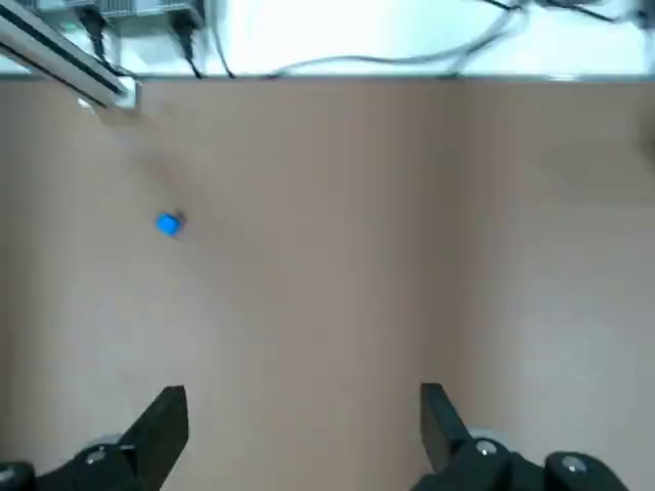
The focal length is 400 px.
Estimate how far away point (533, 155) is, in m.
0.53
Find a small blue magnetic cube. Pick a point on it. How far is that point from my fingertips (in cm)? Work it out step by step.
Where the fingertips would meet: at (307, 386), depth ≈ 15.6 cm
Small blue magnetic cube: at (169, 222), depth ≈ 51.9 cm
Ahead = object depth − fingertip depth = 51.9 − 15.6 = 36.3 cm
Right of the fingertips ≈ -20.1 cm
Down from the fingertips ≈ -8.7 cm
Total distance = √(ahead² + right² + down²) = √(36.3² + (-20.1)² + (-8.7)²) = 42.4 cm
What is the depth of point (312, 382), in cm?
54.8
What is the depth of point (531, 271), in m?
0.54
